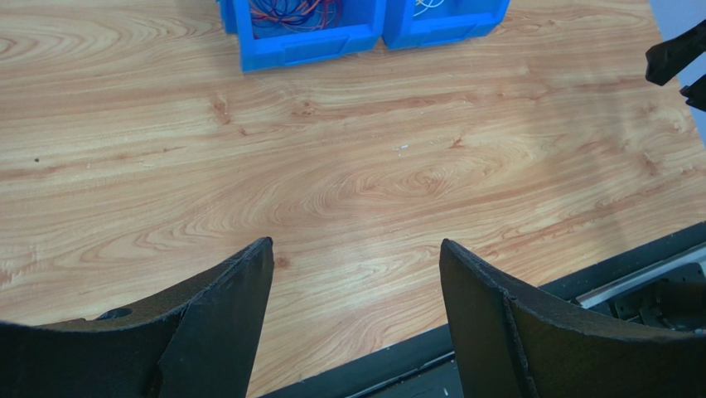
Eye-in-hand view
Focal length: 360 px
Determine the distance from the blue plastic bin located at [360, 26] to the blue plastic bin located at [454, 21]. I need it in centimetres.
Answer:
12.4 cm.
